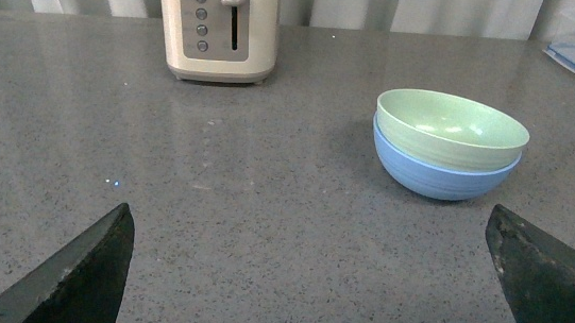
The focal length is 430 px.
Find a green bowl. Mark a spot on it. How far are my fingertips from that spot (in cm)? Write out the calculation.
Where the fingertips would meet: pixel (303, 219), depth ~ 10.2 cm
Green bowl: pixel (454, 126), depth ~ 44.4 cm
Forward = object depth - fingertip depth = 44.4 - 10.2 = 34.2 cm
Right of the fingertips ~ 18.9 cm
Down from the fingertips ~ -2.5 cm
Total distance = sqrt(forward**2 + right**2 + down**2) = sqrt(34.2**2 + 18.9**2 + (-2.5)**2) = 39.2 cm
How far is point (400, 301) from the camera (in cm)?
29.8
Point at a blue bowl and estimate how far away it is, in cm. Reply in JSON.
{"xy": [428, 180], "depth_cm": 36.3}
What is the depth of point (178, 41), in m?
0.537
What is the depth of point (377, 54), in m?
0.705
